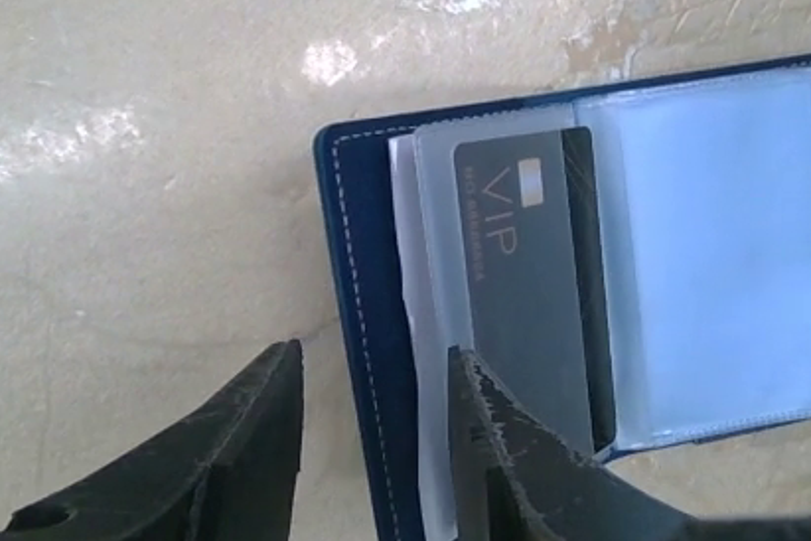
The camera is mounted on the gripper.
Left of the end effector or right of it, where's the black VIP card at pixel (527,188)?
I'm going with right.

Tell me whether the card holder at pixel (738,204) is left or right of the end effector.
Confirmed: right.

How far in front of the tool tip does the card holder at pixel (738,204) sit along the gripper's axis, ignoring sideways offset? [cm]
Still 5.9 centimeters.

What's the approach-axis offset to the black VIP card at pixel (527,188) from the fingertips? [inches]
Approximately 1.8 inches.

